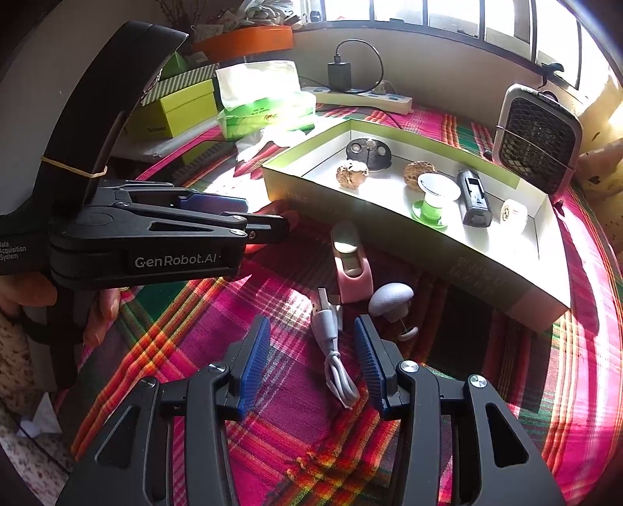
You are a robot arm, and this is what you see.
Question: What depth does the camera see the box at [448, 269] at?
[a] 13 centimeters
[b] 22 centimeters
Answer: a

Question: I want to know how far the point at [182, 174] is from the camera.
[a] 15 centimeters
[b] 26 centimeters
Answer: b

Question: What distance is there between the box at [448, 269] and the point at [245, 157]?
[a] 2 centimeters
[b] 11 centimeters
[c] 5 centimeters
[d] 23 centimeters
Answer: d

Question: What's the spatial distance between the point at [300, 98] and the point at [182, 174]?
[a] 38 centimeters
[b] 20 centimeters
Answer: b

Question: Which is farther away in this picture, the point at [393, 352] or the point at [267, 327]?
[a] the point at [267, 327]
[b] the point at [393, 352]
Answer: a

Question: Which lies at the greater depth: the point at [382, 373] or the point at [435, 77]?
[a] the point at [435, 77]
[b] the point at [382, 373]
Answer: a

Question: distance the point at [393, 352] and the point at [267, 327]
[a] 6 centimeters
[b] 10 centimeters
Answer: a

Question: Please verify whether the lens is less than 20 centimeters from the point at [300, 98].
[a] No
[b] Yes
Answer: a

